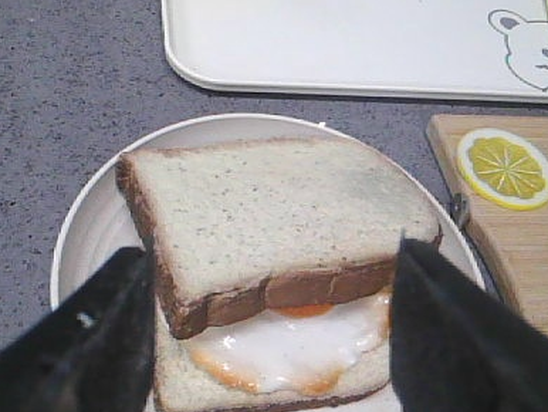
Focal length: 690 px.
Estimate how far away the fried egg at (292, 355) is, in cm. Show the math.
Actual size ≈ 3.5 cm
Edges: (285, 308), (299, 392)
Apparent size = √((299 − 285)² + (392 − 308)²) = 85 px
Distance from the camera = focal length × actual size ÷ apparent size = 690 × 3.5 ÷ 85 = 28.4 cm
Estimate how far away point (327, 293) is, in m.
0.300
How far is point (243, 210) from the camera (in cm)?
31.3
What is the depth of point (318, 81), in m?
0.449
